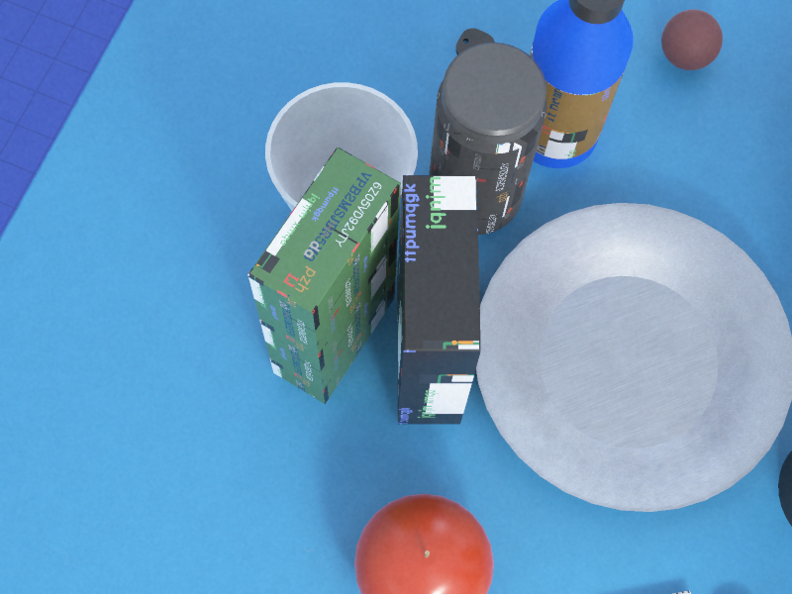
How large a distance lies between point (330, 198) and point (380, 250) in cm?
6.2

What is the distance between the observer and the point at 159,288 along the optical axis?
829 mm

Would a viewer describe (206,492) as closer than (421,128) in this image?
Yes

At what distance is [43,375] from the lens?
2.656 ft

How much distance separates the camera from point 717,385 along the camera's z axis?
2.661ft

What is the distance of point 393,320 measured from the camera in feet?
2.708

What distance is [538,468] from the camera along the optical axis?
77.3 cm

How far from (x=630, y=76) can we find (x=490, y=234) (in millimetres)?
150

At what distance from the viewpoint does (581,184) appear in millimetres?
858

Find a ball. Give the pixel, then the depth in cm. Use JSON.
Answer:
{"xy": [692, 40], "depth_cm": 85.2}

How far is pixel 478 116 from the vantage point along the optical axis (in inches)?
27.90

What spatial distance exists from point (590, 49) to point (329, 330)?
0.215 meters

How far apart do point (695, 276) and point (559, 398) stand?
4.64 inches

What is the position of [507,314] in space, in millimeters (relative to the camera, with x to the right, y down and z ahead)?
(69, 11, 812)

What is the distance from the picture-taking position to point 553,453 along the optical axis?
0.784 m

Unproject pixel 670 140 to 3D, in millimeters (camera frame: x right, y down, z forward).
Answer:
(182, -104, 869)

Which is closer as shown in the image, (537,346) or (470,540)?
(470,540)

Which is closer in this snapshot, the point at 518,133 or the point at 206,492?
the point at 518,133
